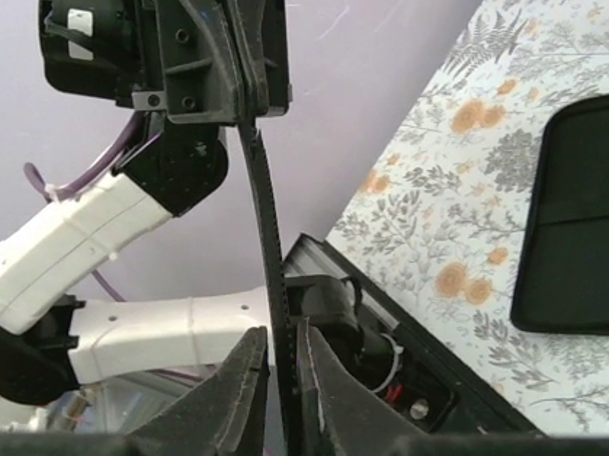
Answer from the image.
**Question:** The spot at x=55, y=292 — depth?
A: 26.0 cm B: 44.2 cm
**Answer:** B: 44.2 cm

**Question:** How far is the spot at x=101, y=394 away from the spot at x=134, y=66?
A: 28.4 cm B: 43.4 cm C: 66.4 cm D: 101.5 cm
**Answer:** D: 101.5 cm

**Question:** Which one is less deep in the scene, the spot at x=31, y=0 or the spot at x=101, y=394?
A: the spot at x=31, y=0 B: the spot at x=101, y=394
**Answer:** A: the spot at x=31, y=0

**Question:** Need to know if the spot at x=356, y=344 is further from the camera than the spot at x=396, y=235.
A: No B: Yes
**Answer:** A: No

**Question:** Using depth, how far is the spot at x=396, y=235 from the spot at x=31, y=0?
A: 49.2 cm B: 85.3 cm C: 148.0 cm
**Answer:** A: 49.2 cm

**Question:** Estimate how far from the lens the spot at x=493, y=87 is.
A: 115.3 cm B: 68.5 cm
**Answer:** B: 68.5 cm

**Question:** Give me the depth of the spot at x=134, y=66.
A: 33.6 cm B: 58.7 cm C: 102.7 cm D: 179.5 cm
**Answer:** A: 33.6 cm

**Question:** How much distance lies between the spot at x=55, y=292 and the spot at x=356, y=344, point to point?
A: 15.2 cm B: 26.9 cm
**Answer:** B: 26.9 cm

